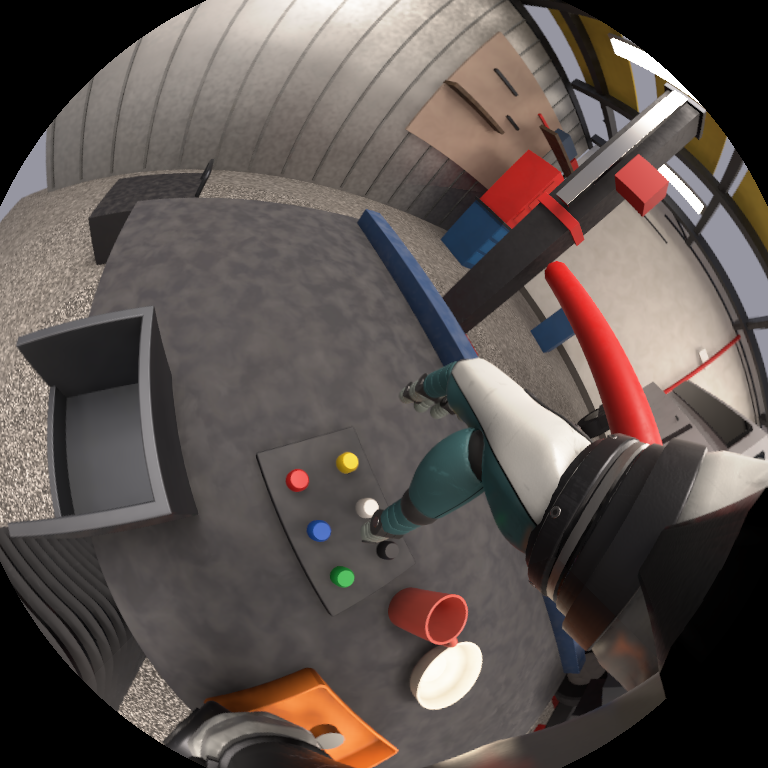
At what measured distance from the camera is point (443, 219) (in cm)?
425.2

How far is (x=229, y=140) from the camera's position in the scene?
154.6cm

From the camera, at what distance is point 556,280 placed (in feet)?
3.651

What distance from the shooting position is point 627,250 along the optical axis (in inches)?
126.36

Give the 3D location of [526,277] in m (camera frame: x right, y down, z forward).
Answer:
(0.955, -0.714, 1.422)

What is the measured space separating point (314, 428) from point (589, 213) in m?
1.739

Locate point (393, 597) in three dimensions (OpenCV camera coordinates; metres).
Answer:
(0.013, 0.289, 0.260)

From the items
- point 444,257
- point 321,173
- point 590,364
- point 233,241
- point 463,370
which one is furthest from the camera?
point 444,257

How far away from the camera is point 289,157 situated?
2.134m

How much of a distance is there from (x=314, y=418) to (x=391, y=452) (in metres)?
0.129

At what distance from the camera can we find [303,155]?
86.86 inches

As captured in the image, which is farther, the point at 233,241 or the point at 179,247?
the point at 233,241

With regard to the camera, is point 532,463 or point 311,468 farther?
point 311,468

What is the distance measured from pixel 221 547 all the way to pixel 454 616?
0.297m

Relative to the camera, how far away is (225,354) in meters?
0.309

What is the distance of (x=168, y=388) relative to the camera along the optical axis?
0.701ft

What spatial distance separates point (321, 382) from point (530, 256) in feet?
4.998

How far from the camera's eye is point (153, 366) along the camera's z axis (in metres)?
0.150

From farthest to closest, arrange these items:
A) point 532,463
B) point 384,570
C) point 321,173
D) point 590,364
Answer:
1. point 321,173
2. point 590,364
3. point 384,570
4. point 532,463

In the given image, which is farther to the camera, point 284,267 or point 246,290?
point 284,267

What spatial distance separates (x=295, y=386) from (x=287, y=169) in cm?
358.1

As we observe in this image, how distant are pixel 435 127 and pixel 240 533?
14.401 ft

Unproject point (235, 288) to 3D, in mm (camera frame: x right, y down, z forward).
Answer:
(-254, -163, 364)
